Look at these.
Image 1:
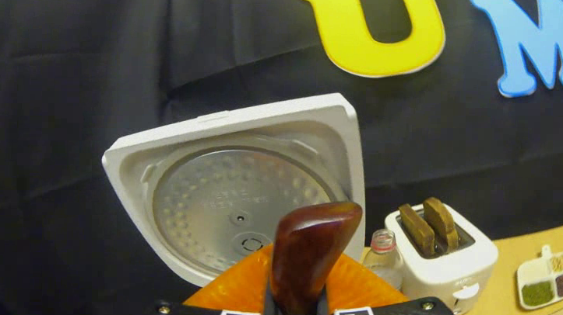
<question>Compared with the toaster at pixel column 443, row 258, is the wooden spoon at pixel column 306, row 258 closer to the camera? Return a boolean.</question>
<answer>true</answer>
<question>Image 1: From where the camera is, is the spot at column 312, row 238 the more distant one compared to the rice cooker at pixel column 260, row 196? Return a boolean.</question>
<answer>false</answer>
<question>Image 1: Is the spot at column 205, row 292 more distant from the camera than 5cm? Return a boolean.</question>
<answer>true</answer>
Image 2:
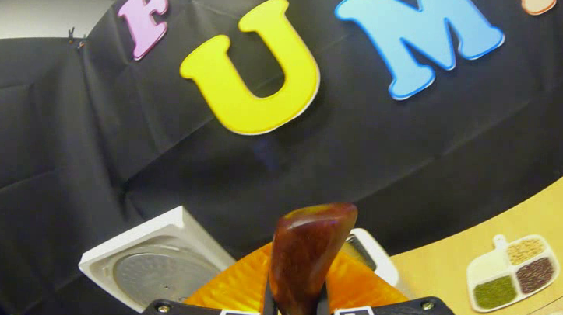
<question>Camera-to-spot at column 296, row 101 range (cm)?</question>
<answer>The distance from the camera to the spot at column 296, row 101 is 52.7cm.</answer>
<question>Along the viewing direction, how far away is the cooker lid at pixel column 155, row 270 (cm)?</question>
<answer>The cooker lid at pixel column 155, row 270 lies at roughly 28.1cm from the camera.</answer>
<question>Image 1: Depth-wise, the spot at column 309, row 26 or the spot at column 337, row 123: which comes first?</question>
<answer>When the spot at column 309, row 26 and the spot at column 337, row 123 are compared by distance to the camera, the closer is the spot at column 337, row 123.</answer>
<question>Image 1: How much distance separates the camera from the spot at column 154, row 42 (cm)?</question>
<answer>The spot at column 154, row 42 lies at roughly 68.3cm from the camera.</answer>
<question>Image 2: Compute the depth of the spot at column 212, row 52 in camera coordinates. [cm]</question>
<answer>As far as I can tell, the spot at column 212, row 52 is 55.9cm from the camera.</answer>
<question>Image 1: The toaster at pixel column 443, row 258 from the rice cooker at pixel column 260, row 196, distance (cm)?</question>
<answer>The Euclidean distance from the toaster at pixel column 443, row 258 to the rice cooker at pixel column 260, row 196 measures 23.5cm.</answer>
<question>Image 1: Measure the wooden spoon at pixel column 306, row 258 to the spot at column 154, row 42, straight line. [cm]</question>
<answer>The segment joining the wooden spoon at pixel column 306, row 258 and the spot at column 154, row 42 has a length of 88.6cm.</answer>
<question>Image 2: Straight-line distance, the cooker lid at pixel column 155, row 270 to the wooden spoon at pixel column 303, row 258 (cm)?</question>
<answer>The segment joining the cooker lid at pixel column 155, row 270 and the wooden spoon at pixel column 303, row 258 has a length of 30.9cm.</answer>
